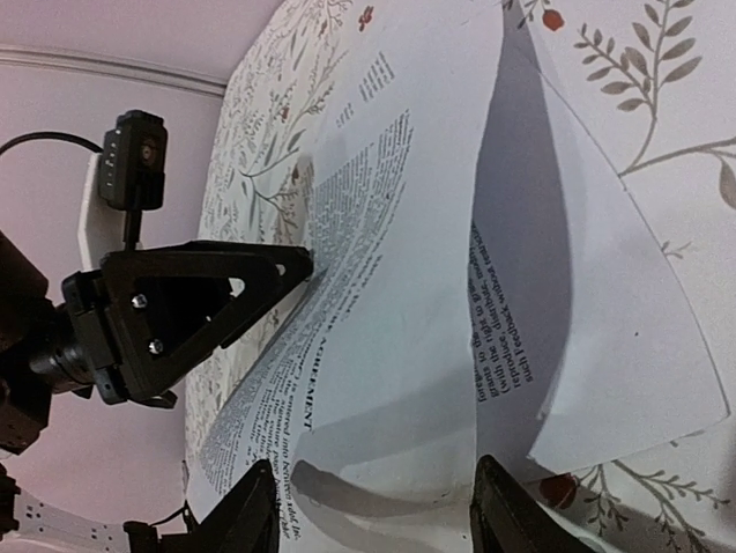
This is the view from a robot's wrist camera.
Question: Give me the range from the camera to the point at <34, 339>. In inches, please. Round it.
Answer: 7 in

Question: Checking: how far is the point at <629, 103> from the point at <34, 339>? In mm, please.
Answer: 304 mm

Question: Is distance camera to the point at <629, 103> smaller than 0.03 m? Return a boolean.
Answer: False

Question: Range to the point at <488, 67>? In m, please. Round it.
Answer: 0.11 m

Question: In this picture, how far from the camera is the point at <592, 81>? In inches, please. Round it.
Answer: 3 in

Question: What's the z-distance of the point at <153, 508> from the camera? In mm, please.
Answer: 648 mm

